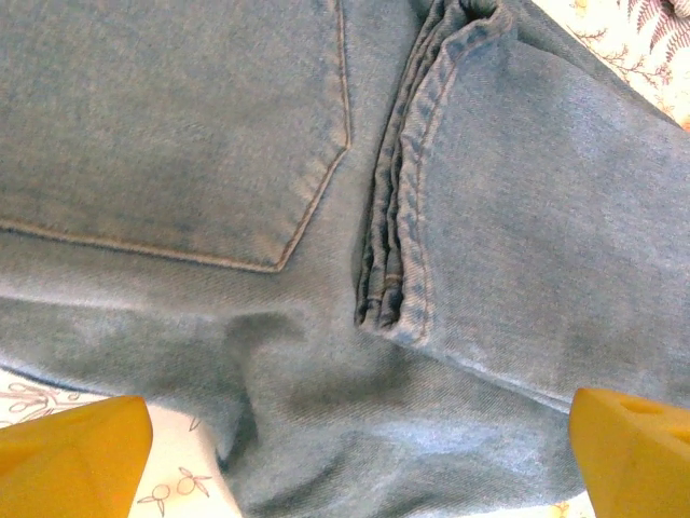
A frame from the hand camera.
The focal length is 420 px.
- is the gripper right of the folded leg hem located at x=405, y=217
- no
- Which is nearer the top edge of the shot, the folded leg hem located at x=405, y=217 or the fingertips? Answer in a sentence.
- The folded leg hem located at x=405, y=217 is closer to the top edge than the fingertips.
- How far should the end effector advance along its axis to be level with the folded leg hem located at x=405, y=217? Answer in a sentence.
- Along the tool axis, the folded leg hem located at x=405, y=217 sits beyond the tool tip by 94 mm.
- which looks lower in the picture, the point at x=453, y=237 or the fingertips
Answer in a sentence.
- In the picture, the fingertips appear lower than the point at x=453, y=237.
